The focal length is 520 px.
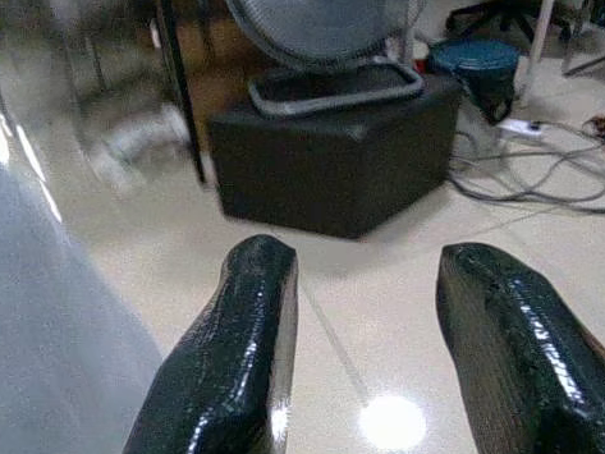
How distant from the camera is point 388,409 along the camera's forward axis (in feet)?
2.98

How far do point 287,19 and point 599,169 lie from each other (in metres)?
0.93

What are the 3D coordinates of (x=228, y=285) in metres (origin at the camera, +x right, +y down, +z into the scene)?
(-0.011, 0.009, 0.078)

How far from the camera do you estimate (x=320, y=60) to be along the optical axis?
1084mm

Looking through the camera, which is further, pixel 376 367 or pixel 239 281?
pixel 376 367

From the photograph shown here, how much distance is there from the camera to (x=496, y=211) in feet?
4.14

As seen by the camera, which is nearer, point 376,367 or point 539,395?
point 539,395

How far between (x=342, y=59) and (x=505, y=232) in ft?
1.81

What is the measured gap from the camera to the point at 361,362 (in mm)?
976

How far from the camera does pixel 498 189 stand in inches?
52.21

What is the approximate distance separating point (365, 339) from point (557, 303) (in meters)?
0.97

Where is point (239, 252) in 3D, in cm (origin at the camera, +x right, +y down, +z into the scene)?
(-1.1, 0.4, 9.1)

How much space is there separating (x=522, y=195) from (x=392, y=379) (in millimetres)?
642

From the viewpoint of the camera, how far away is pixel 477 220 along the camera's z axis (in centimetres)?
124.2

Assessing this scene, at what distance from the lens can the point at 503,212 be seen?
125.6 centimetres

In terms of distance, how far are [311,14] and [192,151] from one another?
510 mm

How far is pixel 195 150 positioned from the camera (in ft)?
4.49

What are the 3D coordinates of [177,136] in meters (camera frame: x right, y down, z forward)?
(-0.353, -0.257, 1.482)

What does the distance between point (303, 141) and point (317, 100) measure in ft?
0.32

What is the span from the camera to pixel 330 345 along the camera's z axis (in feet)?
3.29
